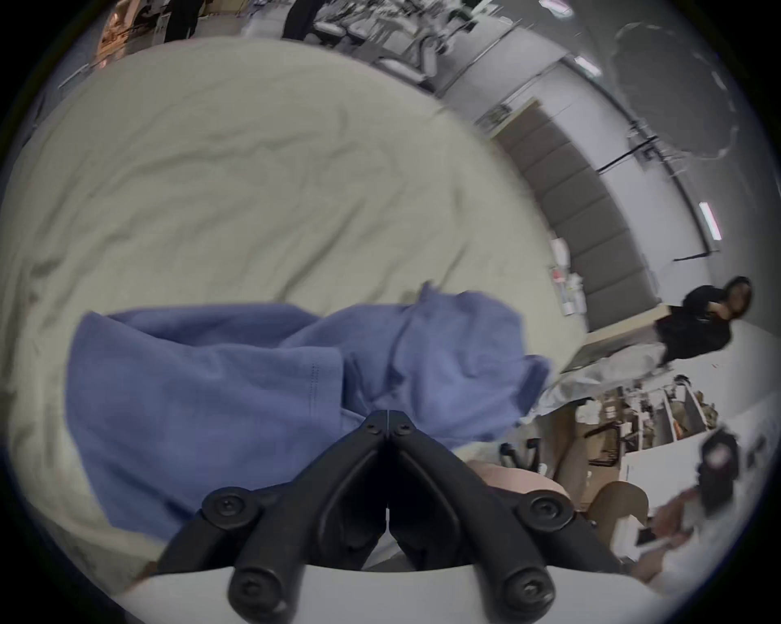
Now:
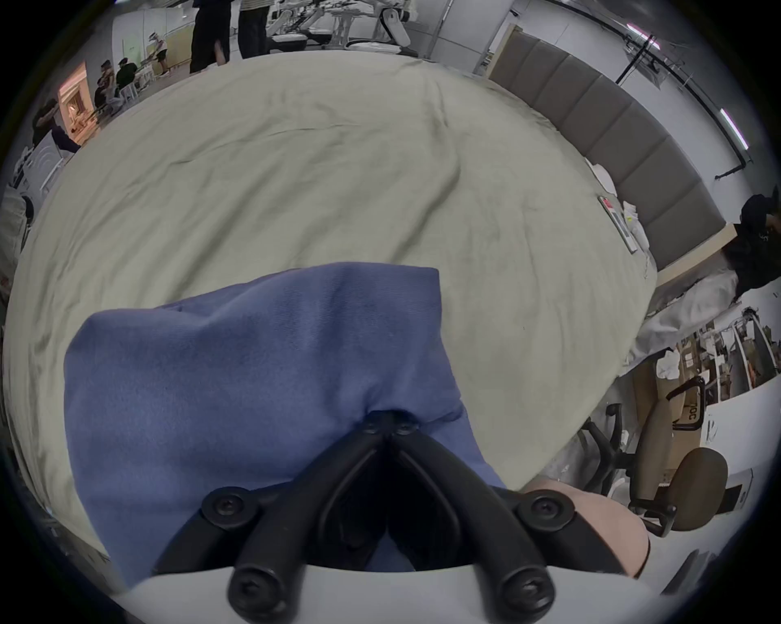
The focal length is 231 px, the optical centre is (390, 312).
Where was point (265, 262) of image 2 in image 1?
[356, 279]
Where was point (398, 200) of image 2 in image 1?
[430, 257]
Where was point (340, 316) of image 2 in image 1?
[425, 328]
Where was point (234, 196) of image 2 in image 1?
[325, 212]
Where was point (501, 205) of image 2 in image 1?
[483, 271]
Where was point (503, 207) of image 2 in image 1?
[484, 273]
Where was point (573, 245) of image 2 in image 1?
[522, 305]
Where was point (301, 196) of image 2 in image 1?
[375, 235]
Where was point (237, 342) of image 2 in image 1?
[370, 331]
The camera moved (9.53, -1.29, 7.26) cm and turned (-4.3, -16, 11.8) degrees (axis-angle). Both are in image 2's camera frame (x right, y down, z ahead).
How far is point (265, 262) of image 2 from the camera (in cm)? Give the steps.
Same point in image 1: (356, 279)
Lens distortion: too large to triangulate
Depth ≈ 12.6 cm
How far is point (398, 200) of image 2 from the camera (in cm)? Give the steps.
Same point in image 1: (430, 257)
Lens distortion: too large to triangulate
Depth ≈ 16.8 cm
